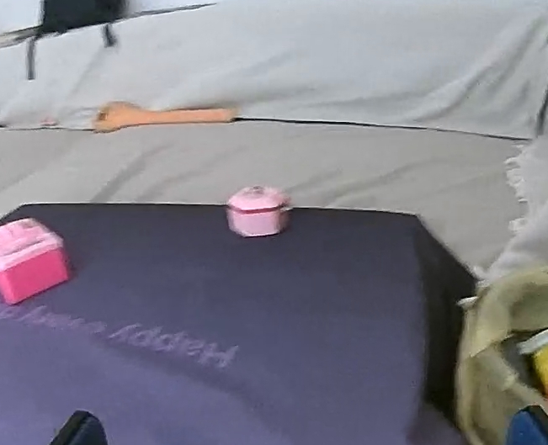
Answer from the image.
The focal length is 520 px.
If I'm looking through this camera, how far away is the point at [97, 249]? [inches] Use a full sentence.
In this image, the depth of the point at [97, 249] is roughly 22.6 inches.
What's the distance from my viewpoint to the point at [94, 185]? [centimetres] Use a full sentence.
Looking through the camera, the point at [94, 185] is about 88.0 centimetres away.
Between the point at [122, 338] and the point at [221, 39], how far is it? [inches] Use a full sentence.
The point at [122, 338] lies at a distance from the point at [221, 39] of about 37.8 inches.
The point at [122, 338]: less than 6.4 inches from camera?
nope
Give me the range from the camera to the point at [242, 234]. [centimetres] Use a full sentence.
The point at [242, 234] is at a depth of 57.7 centimetres.
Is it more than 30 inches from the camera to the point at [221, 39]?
yep
